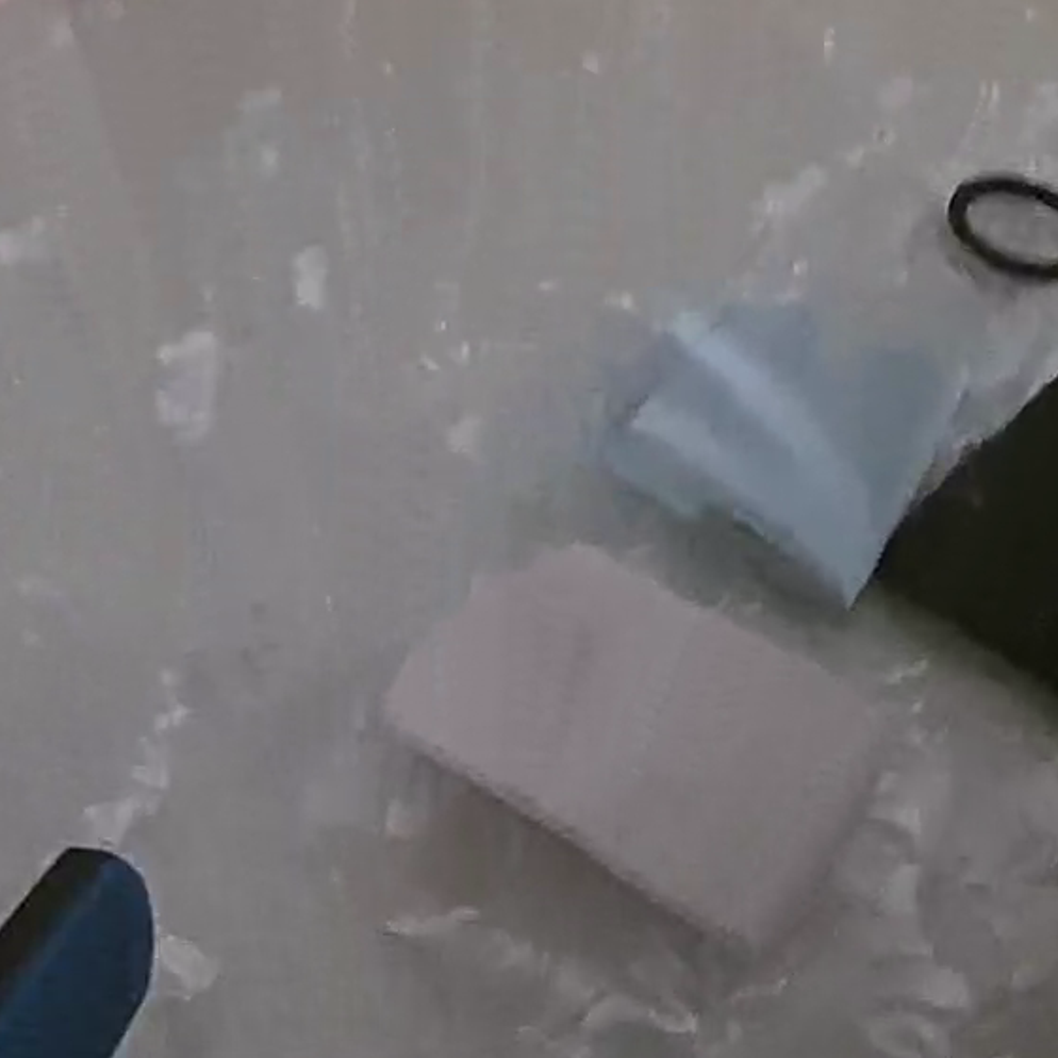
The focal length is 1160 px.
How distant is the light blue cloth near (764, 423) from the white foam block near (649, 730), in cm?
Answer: approximately 8 centimetres
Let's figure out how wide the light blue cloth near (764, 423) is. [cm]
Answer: approximately 7 centimetres
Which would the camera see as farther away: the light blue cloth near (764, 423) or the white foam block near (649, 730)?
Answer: the light blue cloth
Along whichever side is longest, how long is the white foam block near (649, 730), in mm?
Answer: approximately 95 millimetres
